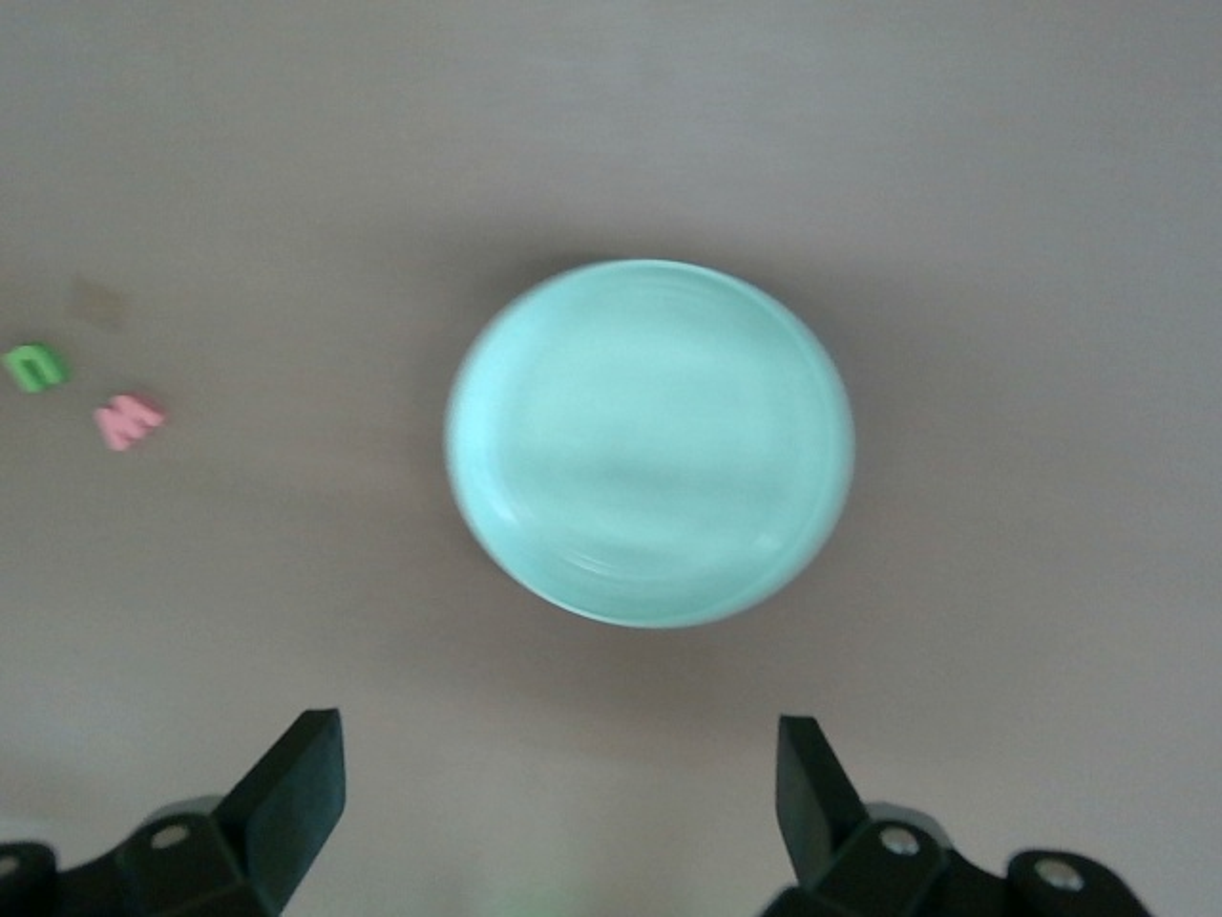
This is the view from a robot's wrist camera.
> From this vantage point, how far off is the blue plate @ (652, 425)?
Somewhere near 15.2 inches.
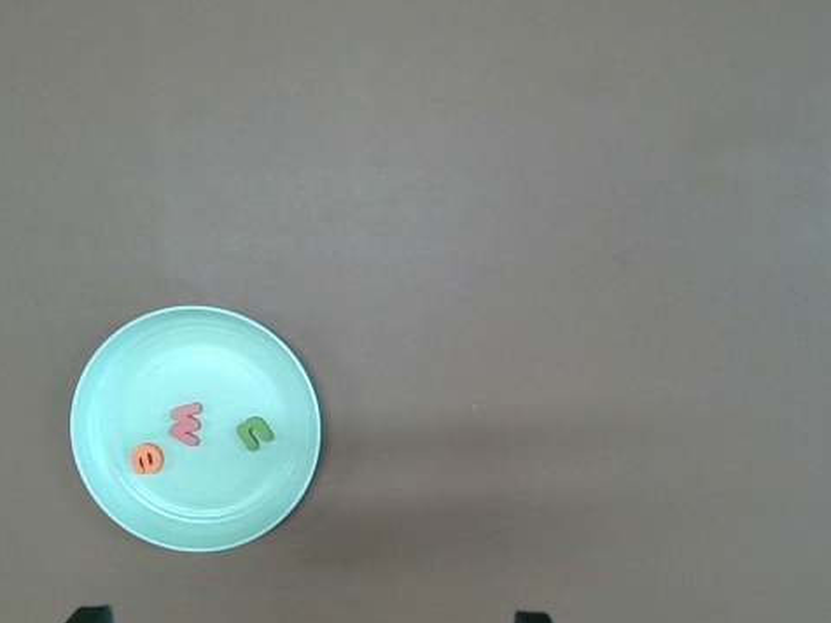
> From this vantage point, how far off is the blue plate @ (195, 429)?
Somewhere near 21.7 inches.
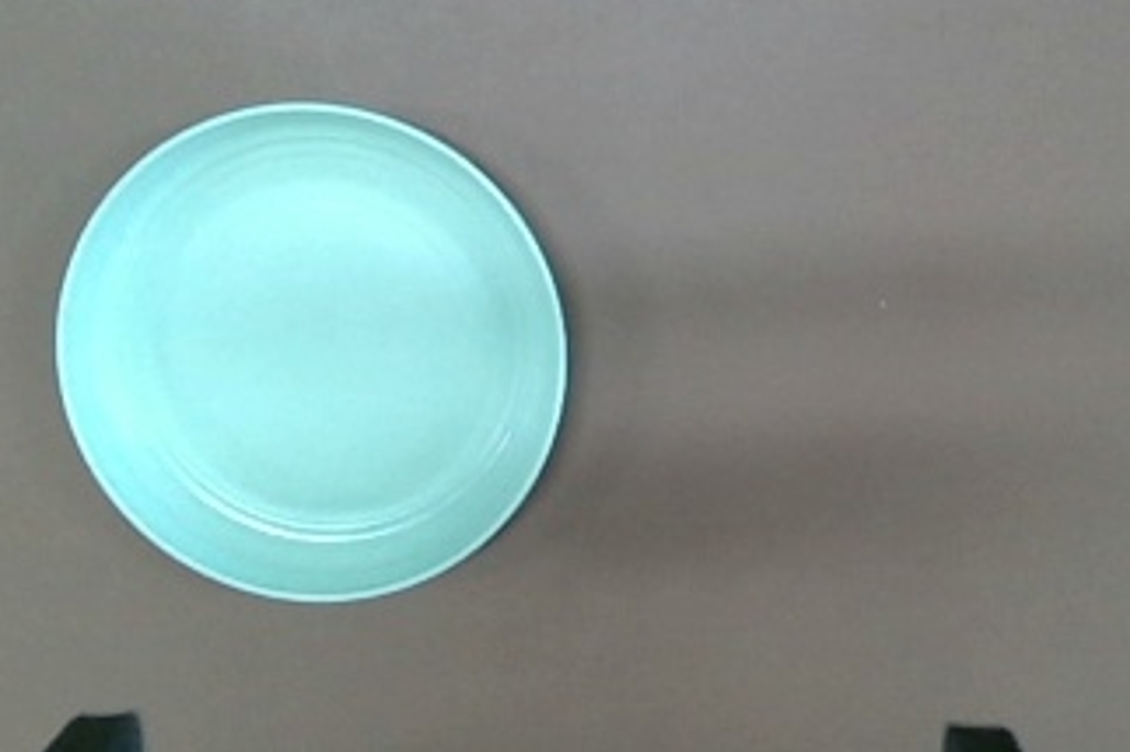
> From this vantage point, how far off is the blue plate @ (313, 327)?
Somewhere near 21.3 inches.
